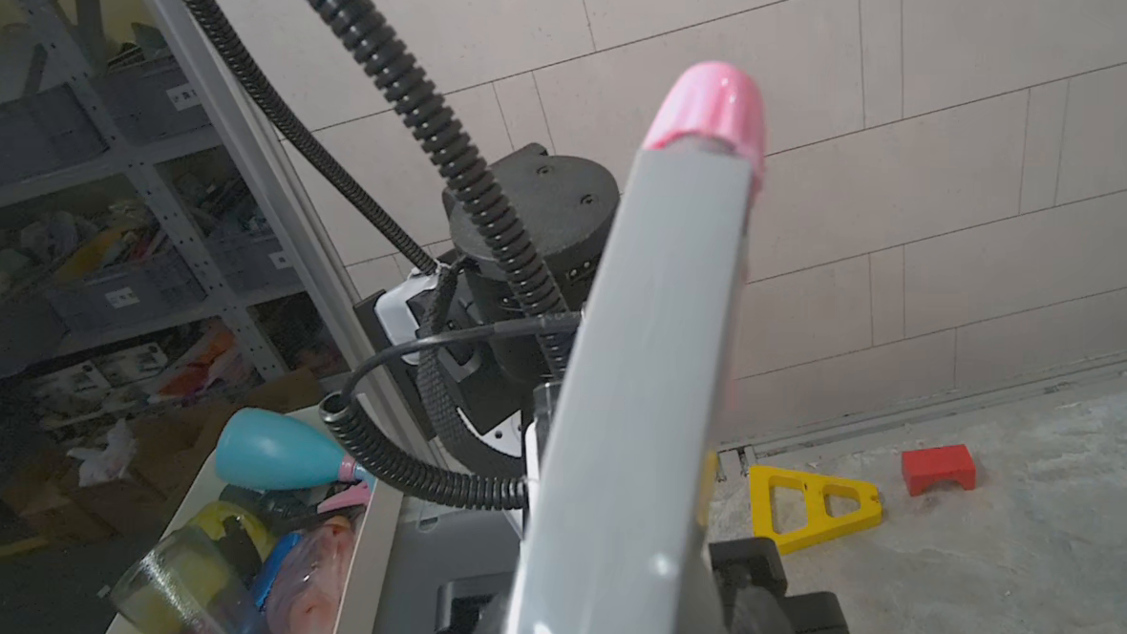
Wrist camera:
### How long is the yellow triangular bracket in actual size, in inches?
4.6

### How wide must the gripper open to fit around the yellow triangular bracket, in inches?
2.7

